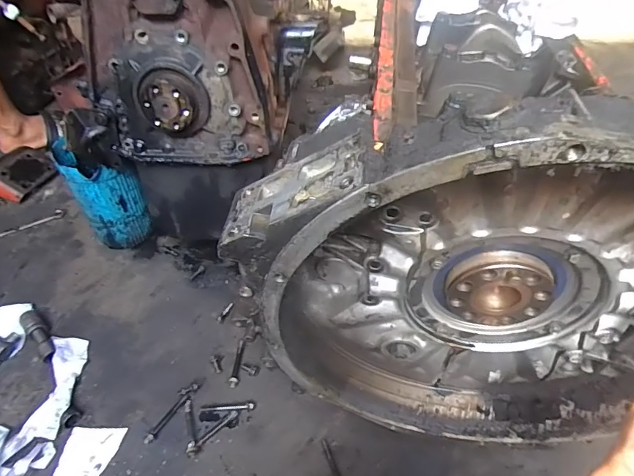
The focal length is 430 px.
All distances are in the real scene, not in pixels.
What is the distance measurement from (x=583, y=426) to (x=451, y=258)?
0.34m

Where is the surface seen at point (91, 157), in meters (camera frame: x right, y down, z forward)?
(-0.459, -0.165, 0.871)

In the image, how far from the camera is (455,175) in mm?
302

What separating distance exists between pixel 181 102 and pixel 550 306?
0.65 metres

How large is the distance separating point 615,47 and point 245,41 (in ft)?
6.73

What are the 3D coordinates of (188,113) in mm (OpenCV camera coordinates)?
(-227, -220, 755)

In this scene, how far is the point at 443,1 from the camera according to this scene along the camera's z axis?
35.20 inches

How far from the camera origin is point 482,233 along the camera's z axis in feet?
1.42

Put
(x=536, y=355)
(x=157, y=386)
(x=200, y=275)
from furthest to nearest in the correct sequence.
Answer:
(x=200, y=275)
(x=157, y=386)
(x=536, y=355)

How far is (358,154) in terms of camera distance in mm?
358

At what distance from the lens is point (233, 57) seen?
74.0 cm

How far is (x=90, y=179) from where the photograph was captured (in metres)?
0.90

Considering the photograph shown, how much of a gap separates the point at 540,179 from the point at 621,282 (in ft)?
0.58

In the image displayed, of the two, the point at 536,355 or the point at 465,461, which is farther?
the point at 465,461

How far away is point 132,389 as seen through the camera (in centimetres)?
83.1

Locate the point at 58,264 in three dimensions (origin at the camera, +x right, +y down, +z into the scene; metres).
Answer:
(-0.662, 0.069, 1.094)

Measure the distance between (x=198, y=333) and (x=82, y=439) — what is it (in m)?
0.27

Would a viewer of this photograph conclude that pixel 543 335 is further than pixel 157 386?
No

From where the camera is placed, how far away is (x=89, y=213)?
3.125 ft

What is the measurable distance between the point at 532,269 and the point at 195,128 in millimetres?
605

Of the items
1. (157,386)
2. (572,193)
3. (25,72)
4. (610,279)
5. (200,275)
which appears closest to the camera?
(572,193)

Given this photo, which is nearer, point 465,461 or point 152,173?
point 465,461

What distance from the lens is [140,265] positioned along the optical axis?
102.4 centimetres
